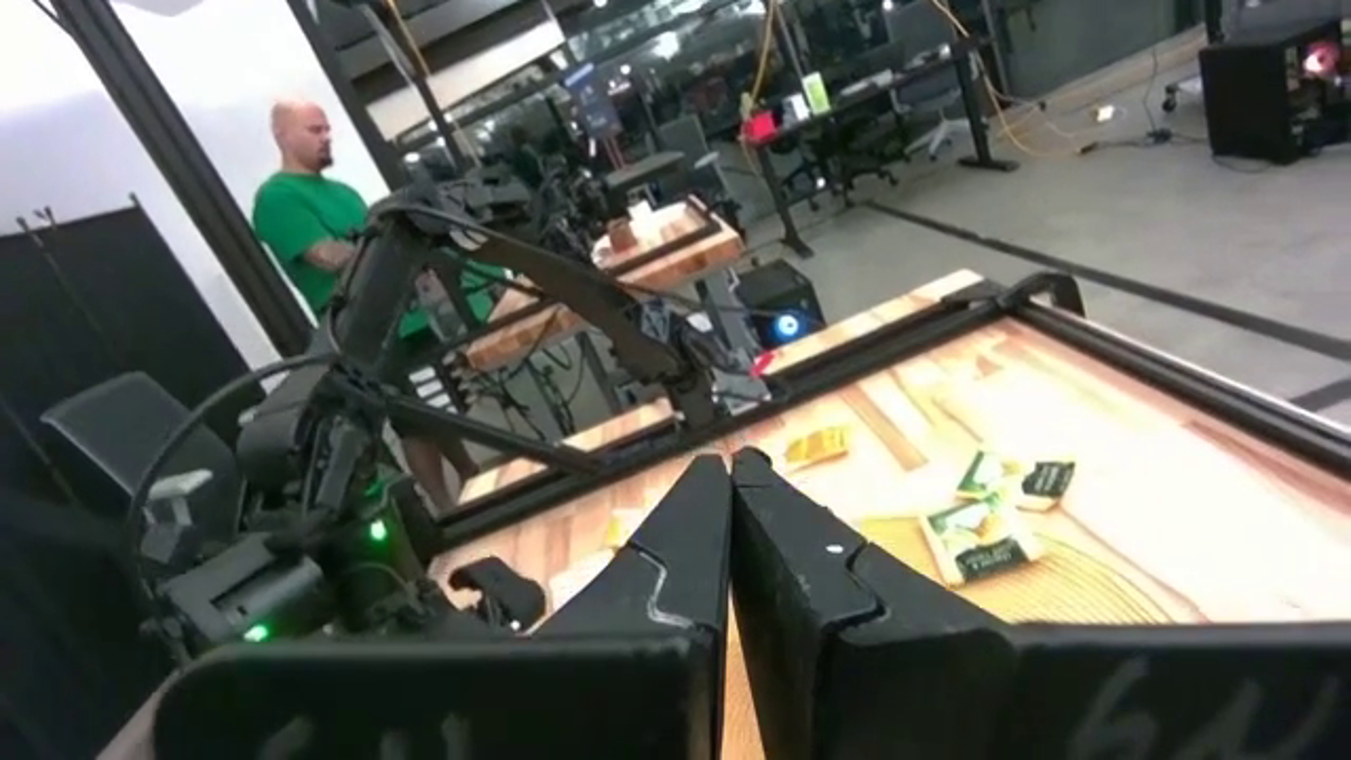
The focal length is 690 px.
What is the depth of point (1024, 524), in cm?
48.3
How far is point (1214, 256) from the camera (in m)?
2.380
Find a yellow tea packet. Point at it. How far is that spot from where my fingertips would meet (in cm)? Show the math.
Where the fingertips would meet: at (738, 491), depth ≈ 10.9 cm
Yellow tea packet: at (978, 535), depth ≈ 48.3 cm
Ahead = object depth − fingertip depth = 48.3 − 10.9 = 37.4 cm
Right of the fingertips ≈ 20.6 cm
Down from the fingertips ≈ 9.5 cm
Total distance = √(ahead² + right² + down²) = √(37.4² + 20.6² + 9.5²) = 43.7 cm
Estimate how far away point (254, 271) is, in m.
0.695
